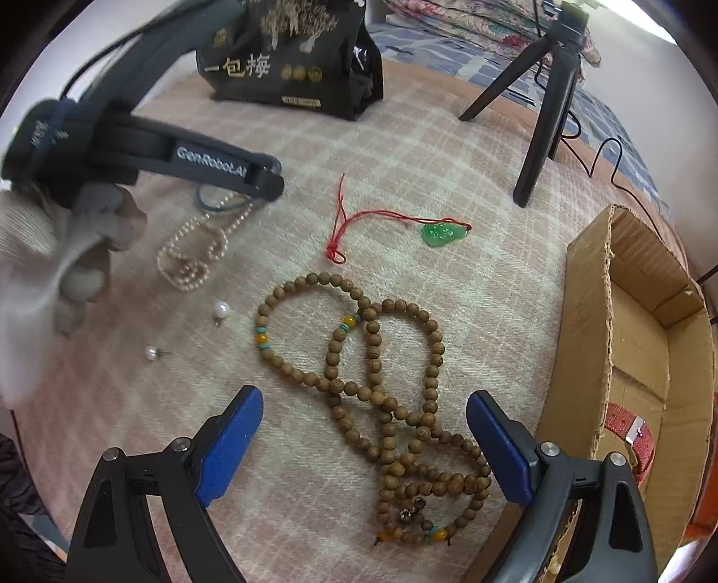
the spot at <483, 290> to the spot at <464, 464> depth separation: 37 mm
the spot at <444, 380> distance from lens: 133 mm
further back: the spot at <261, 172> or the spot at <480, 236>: The spot at <480, 236>
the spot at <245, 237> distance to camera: 161 mm
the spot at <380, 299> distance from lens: 149 mm
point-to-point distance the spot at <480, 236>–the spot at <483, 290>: 42 mm
